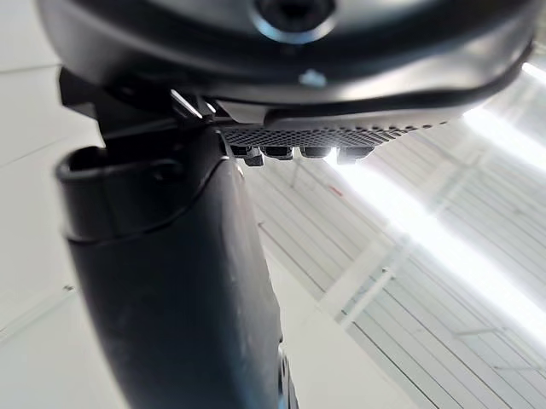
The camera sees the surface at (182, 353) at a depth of 5 cm.
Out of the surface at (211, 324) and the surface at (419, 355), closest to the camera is the surface at (211, 324).
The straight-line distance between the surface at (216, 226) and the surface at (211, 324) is 2 cm.
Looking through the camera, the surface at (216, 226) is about 5 cm away.
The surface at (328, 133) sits 8 cm from the camera.
